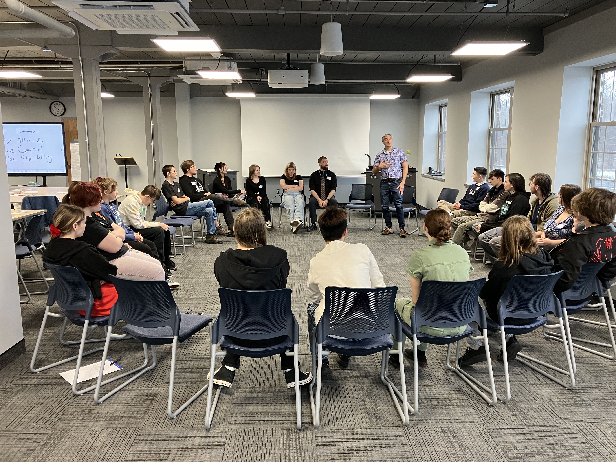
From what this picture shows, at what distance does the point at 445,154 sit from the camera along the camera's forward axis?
977cm

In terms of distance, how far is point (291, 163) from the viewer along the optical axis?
8109 mm

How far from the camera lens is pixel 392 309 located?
240 centimetres

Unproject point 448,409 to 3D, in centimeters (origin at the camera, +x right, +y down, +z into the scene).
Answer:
(81, 103, 256)

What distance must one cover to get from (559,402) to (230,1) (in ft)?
16.7

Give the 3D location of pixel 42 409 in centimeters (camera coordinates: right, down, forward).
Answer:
(-152, 102, 254)

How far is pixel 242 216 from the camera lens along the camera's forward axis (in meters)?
2.63

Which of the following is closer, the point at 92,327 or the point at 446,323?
the point at 446,323

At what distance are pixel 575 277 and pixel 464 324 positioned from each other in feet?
3.13

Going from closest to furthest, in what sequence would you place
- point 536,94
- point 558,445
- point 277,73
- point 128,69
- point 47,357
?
point 558,445 < point 47,357 < point 536,94 < point 277,73 < point 128,69

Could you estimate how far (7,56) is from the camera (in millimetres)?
9008

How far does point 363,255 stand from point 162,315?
3.91ft

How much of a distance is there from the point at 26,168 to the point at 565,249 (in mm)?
12420

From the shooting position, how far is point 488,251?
5137mm

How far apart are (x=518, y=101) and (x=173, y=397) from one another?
256 inches

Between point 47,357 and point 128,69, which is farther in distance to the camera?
point 128,69

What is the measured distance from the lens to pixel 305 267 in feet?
18.1

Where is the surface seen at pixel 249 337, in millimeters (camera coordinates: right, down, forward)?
(-304, 555, 2326)

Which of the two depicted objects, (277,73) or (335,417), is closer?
(335,417)

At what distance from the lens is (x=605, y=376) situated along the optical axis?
2912mm

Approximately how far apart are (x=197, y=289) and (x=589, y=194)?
3622 millimetres

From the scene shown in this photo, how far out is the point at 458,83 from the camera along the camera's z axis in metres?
9.00

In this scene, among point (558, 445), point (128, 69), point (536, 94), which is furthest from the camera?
point (128, 69)
